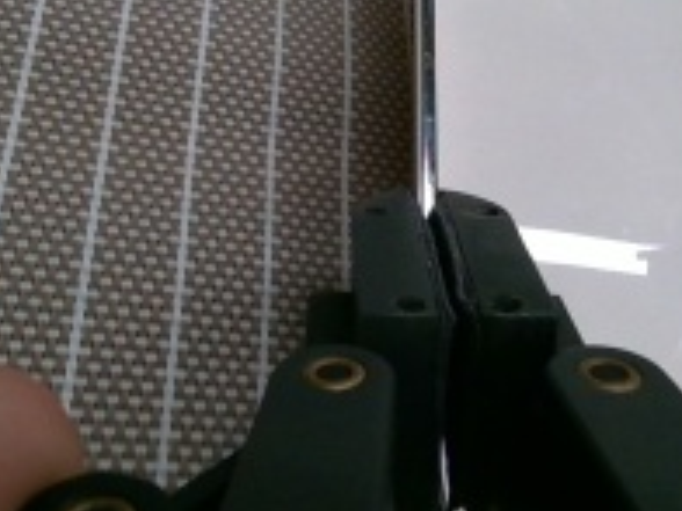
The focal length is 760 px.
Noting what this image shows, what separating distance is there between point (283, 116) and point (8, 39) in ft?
0.142

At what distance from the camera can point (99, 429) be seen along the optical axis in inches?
3.89

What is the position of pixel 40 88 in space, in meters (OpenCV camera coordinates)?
(-0.045, -0.025, 0.112)

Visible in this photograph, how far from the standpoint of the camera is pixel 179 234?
0.365 feet

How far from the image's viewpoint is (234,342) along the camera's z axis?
109 millimetres

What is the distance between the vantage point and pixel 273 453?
0.061 meters

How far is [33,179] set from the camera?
0.350ft

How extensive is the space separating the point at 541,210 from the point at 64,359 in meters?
0.076

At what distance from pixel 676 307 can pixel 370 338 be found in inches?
3.09

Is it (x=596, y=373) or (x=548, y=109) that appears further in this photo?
(x=548, y=109)

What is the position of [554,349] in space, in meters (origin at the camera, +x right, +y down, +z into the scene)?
(0.021, 0.009, 0.075)

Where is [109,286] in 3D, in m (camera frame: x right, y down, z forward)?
(-0.032, 0.004, 0.105)

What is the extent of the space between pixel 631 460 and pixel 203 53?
0.093 m

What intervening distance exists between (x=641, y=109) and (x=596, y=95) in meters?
0.013

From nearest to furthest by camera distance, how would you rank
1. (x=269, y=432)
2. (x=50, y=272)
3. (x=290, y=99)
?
(x=269, y=432)
(x=50, y=272)
(x=290, y=99)

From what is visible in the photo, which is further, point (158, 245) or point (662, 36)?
point (662, 36)

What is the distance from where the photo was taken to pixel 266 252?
0.378 ft

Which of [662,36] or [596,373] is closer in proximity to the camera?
[596,373]

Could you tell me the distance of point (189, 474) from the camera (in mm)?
100

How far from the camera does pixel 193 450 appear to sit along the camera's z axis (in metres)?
0.102

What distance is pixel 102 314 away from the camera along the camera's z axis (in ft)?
0.341

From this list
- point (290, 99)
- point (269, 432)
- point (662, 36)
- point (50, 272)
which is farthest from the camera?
point (662, 36)

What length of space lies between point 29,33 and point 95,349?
0.050 metres
